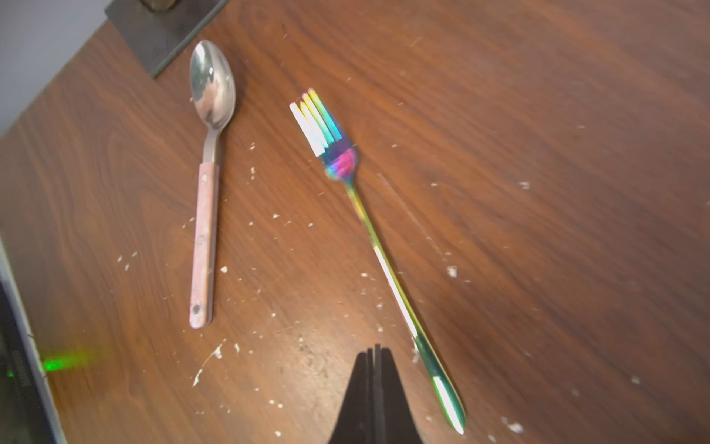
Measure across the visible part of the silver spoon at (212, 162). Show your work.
Physical span ≈ 18.2 cm
Endpoints: (212, 289), (213, 43)
Span in pixels = √((213 - 212)² + (289 - 43)²) = 246 px
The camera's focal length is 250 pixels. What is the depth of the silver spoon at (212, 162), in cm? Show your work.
Distance from the camera = focal length · physical span / span in pixels = 250 · 18.2 / 246 = 18.5 cm
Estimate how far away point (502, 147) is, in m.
0.16
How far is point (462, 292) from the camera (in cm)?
14.8
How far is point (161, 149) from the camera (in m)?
0.23
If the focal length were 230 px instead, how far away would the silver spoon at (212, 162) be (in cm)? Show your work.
Distance from the camera = focal length · physical span / span in pixels = 230 · 18.2 / 246 = 17.0 cm
